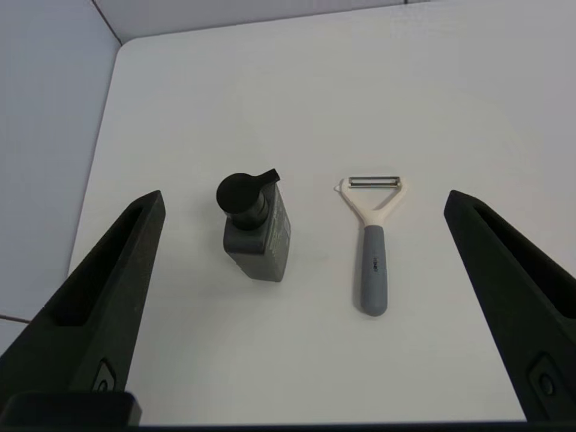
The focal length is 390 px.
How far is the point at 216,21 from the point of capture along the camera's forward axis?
1.747ft

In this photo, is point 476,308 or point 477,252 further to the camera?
point 476,308

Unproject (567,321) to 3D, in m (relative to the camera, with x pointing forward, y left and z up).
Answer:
(0.075, -0.054, -0.020)

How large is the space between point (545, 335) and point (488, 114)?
410 millimetres

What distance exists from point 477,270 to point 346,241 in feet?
0.937

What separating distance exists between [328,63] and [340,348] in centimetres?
34.0

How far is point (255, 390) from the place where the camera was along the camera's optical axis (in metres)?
0.348

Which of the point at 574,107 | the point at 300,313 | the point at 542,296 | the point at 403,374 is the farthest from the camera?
the point at 574,107

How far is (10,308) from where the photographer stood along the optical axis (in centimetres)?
35.2

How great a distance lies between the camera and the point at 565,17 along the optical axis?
0.465 metres

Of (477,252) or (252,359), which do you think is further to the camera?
(252,359)

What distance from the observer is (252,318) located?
37.5 cm

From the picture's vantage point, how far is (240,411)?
1.126 feet

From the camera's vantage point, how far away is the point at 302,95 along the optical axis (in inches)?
18.59

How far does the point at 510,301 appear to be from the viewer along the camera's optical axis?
0.091 meters

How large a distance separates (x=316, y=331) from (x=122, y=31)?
483mm

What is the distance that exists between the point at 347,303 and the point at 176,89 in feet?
1.147

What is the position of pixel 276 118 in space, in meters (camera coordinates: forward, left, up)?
(0.464, 0.014, 0.116)

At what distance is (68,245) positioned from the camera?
1.414 feet

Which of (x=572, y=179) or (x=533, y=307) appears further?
(x=572, y=179)

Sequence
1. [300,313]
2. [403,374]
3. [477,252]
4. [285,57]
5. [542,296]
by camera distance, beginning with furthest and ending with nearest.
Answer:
[285,57], [300,313], [403,374], [477,252], [542,296]

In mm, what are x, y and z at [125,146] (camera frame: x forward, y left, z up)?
(480, 203, 87)

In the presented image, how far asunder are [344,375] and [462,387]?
100 millimetres
